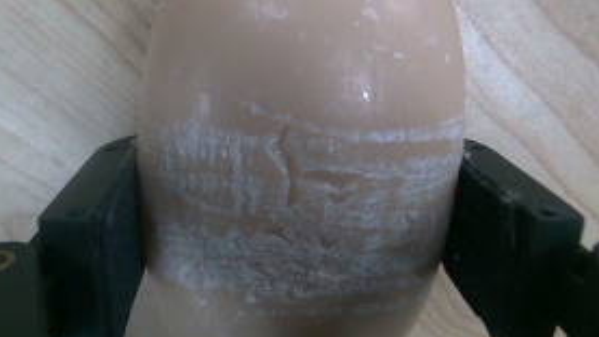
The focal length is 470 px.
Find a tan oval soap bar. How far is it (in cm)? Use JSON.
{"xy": [303, 100], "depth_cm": 6.5}
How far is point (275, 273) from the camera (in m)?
0.073
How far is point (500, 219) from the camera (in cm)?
7.3
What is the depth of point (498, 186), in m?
0.075
